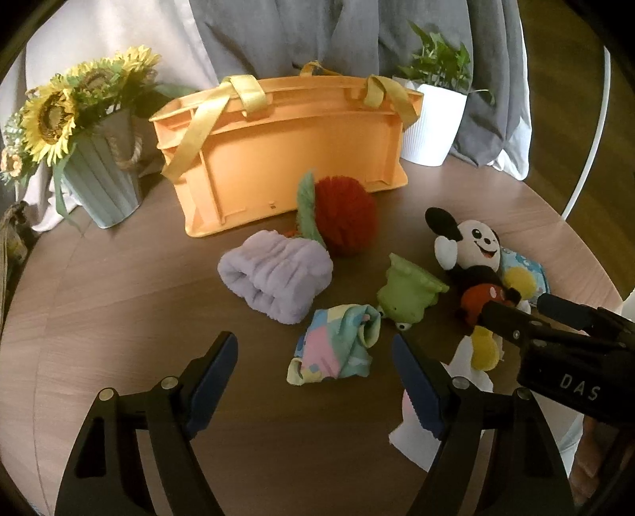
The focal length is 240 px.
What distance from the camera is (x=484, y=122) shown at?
1.169ft

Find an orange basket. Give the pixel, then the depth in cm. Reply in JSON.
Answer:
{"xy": [286, 167], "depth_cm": 23.4}

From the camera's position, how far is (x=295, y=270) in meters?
0.161

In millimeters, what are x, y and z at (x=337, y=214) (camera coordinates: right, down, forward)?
(19, -46, 200)

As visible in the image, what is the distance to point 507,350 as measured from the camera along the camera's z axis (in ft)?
0.514

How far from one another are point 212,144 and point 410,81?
1.036 ft

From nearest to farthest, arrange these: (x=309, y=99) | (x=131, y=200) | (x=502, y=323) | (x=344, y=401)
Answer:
1. (x=502, y=323)
2. (x=344, y=401)
3. (x=309, y=99)
4. (x=131, y=200)

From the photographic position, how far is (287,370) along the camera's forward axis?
0.159 metres

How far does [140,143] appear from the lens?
254 millimetres

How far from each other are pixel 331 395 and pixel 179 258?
0.654 ft

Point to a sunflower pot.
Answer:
(99, 175)

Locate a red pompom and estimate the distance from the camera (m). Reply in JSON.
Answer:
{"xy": [345, 214], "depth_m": 0.201}

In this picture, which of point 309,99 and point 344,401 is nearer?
point 344,401

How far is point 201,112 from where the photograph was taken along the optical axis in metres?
0.145

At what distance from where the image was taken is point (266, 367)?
161mm

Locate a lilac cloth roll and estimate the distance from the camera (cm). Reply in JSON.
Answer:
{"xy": [274, 278], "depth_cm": 15.4}

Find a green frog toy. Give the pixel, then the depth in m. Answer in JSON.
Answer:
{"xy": [409, 294], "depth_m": 0.164}

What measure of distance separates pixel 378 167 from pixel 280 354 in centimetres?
24.4

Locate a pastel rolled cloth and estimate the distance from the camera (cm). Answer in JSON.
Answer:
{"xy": [337, 345], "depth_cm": 13.5}

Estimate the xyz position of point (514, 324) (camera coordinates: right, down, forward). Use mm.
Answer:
(113, 30, 101)

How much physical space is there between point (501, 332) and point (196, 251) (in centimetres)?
27.5

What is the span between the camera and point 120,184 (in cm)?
25.4

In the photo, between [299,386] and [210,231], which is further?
[210,231]
